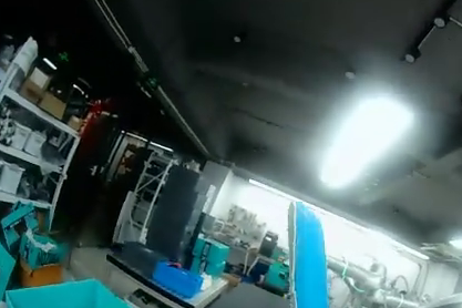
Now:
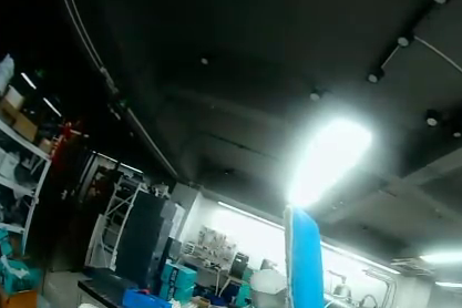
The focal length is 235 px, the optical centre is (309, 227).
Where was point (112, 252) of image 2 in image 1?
[141, 228]
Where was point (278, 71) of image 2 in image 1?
[313, 49]
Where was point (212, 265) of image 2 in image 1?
[241, 243]
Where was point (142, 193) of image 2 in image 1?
[175, 167]
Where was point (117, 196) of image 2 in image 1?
[148, 173]
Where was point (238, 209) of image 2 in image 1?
[269, 188]
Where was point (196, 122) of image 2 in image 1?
[228, 100]
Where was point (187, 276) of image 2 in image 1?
[220, 251]
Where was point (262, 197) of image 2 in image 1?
[294, 176]
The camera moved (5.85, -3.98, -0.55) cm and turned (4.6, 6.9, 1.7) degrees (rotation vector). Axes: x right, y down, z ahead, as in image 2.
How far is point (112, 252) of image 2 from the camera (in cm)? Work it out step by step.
In image 1: (141, 228)
Lens distortion: too large to triangulate
Estimated depth ~ 288.9 cm
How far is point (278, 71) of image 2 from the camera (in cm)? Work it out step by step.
In image 1: (313, 49)
Lens distortion: too large to triangulate
Estimated depth ~ 165.9 cm
